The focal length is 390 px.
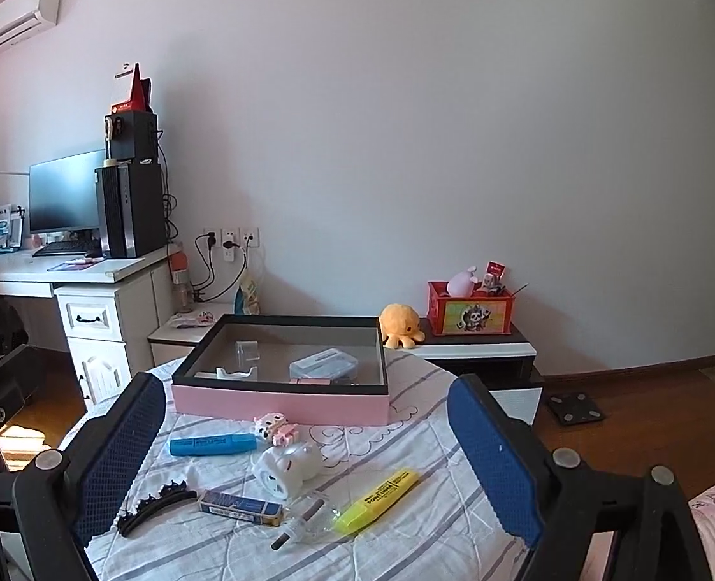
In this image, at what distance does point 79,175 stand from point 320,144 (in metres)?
1.11

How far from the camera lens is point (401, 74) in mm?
1462

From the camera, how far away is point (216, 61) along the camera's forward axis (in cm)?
143.1

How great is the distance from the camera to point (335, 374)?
1.822 ft

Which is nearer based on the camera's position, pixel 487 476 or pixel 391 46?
pixel 487 476

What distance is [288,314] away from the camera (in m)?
1.74

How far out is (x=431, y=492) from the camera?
0.36 meters

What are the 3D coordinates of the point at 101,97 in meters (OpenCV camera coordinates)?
(-1.226, -0.951, 1.454)

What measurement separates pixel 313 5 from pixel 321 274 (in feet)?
3.96

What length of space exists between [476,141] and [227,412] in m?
1.49

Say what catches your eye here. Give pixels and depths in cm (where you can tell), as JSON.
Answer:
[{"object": "blue highlighter", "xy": [212, 445], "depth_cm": 40.4}, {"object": "yellow highlighter", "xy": [378, 501], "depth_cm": 33.8}, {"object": "small clear bottle", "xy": [304, 523]}]

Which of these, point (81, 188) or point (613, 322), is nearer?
point (81, 188)

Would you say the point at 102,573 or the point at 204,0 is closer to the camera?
the point at 102,573

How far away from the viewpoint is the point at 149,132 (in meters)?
1.36

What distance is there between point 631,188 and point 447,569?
1986 mm

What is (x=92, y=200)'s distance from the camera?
4.715 ft

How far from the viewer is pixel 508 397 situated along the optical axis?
54.88 inches

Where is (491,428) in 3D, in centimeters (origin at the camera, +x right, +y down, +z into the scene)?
(3.4, 3.4, 9.1)
